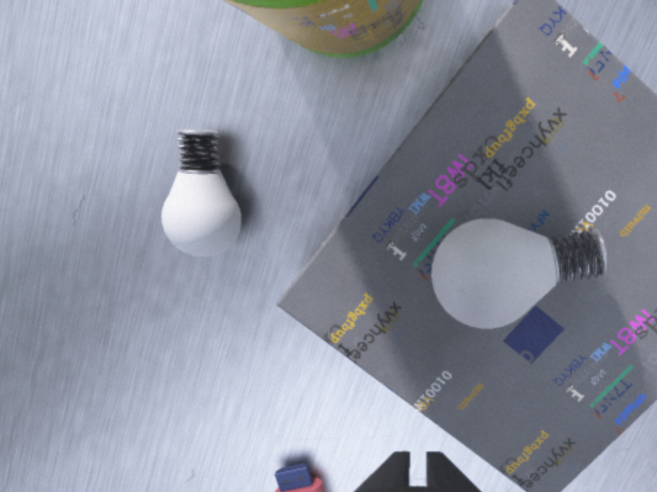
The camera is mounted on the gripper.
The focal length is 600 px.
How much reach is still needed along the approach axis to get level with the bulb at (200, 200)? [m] 0.041
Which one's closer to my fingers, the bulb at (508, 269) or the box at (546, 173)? bulb
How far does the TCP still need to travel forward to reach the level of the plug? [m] 0.063
